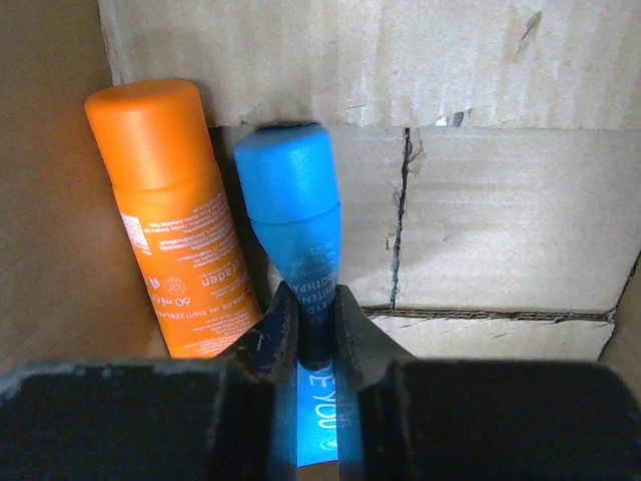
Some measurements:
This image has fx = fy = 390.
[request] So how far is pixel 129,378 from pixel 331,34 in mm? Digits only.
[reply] 104
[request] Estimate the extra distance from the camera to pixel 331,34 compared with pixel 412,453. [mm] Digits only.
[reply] 77
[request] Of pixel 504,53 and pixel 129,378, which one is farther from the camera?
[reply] pixel 504,53
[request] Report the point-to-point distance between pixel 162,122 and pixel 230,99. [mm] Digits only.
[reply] 24
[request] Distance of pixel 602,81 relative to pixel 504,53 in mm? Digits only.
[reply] 30
